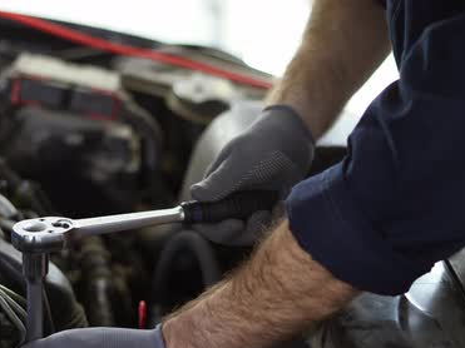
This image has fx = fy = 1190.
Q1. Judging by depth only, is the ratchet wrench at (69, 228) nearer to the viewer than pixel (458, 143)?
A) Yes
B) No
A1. B

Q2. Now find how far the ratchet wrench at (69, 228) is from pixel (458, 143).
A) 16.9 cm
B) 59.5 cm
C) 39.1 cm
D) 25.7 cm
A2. C

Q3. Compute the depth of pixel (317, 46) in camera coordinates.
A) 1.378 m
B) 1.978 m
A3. A

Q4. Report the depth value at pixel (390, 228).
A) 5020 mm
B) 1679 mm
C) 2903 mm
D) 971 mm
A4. D

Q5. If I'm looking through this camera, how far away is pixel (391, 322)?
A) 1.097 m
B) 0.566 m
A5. A

